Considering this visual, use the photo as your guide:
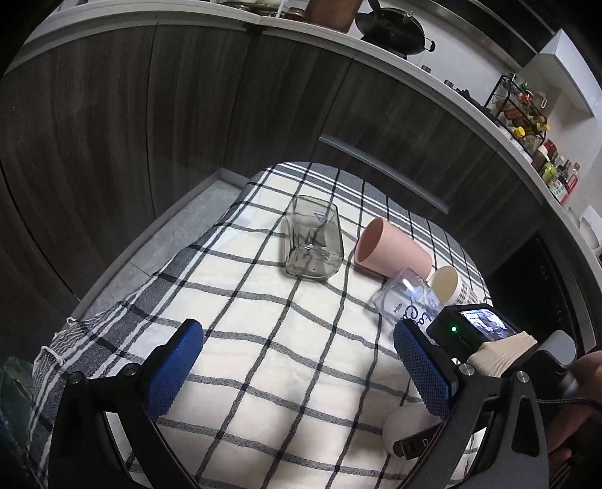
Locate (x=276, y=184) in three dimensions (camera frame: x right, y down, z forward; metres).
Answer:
(-0.040, -0.126, 0.395)

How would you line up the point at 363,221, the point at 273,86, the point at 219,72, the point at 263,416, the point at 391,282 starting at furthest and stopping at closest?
the point at 273,86, the point at 219,72, the point at 363,221, the point at 391,282, the point at 263,416

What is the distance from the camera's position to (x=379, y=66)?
528mm

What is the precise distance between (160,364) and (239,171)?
1.065m

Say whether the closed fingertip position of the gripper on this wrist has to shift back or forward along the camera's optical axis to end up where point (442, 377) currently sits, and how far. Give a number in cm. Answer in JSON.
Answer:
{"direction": "back", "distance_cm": 6.8}

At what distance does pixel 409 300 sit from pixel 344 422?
15.4 centimetres

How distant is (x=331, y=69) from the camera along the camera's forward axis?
590 millimetres

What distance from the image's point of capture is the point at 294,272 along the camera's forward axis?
10.92 inches

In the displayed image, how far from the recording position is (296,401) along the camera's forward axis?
193 millimetres

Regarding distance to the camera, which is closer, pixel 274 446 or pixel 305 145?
pixel 274 446

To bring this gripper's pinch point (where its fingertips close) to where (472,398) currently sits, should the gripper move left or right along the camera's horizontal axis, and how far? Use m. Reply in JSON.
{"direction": "right", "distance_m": 0.055}

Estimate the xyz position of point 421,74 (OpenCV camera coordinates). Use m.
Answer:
(0.384, -0.569, 0.480)

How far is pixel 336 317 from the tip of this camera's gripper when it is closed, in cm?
15.2

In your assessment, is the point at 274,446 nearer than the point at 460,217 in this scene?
Yes

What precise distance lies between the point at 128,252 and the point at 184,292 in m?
0.645

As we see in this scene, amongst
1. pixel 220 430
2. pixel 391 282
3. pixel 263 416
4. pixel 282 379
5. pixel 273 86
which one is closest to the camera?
pixel 220 430

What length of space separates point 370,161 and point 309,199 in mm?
615

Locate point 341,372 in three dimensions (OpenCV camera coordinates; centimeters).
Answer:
(4.7, 12.8, 22.6)

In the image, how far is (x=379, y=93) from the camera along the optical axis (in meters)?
0.601

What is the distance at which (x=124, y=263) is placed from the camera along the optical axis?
652 millimetres

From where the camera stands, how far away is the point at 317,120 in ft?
2.447

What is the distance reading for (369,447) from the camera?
175 millimetres

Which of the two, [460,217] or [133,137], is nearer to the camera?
[133,137]

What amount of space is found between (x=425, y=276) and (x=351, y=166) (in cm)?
64.1

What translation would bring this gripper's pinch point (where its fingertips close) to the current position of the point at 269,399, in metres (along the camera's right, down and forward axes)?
(-0.027, 0.102, 0.056)

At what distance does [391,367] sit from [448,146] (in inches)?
30.46

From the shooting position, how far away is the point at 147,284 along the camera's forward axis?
0.212m
